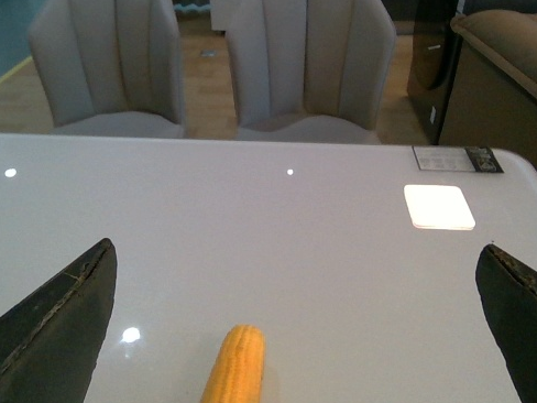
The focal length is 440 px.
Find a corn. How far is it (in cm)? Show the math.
Pixel: (233, 374)
Opposite edges: (213, 369), (262, 381)
Apparent size = sqrt((262 - 213)^2 + (381 - 369)^2) = 50 px
Actual size: about 4.4 cm
Distance = focal length * actual size / apparent size = 440 * 4.4 / 50 = 38.7 cm
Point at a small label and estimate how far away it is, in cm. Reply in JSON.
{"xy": [455, 160], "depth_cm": 75.7}
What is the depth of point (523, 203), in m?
0.666
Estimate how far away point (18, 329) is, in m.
0.070
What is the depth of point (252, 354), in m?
0.396
